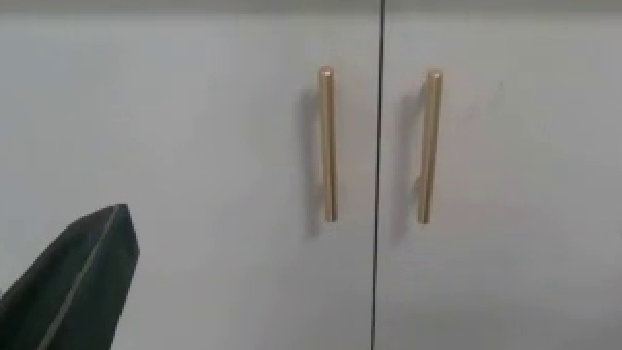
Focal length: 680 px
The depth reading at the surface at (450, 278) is 25.6 inches.
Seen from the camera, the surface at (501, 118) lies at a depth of 20.9 inches.
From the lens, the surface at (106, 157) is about 23.0 inches away.
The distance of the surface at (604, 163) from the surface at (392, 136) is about 7.0 inches.
